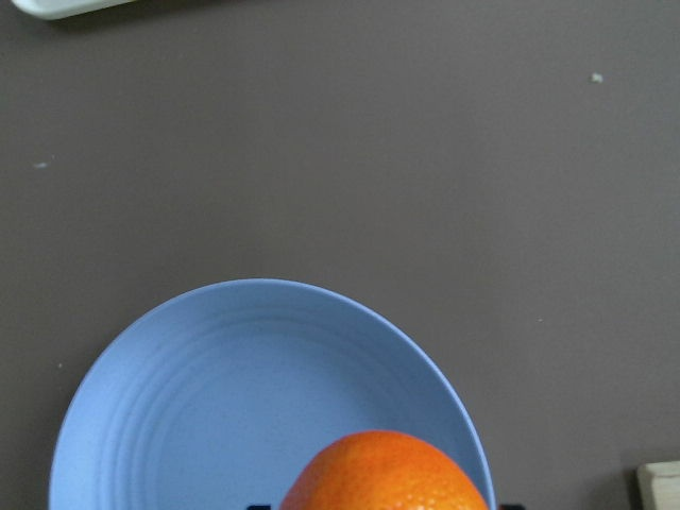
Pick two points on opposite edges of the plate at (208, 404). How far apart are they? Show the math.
Actual size ≈ 20.0 cm
Edge pixels: (75, 394), (456, 394)
Apparent size = 456 - 75 = 381 px
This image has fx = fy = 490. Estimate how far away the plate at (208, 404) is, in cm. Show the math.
Depth = focal length * actual size / apparent size = 490 * 20.0 / 381 = 25.7 cm
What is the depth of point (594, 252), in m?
0.259
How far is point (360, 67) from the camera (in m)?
0.291
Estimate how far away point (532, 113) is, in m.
0.271
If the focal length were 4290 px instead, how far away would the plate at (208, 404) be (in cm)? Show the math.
Depth = focal length * actual size / apparent size = 4290 * 20.0 / 381 = 225.2 cm
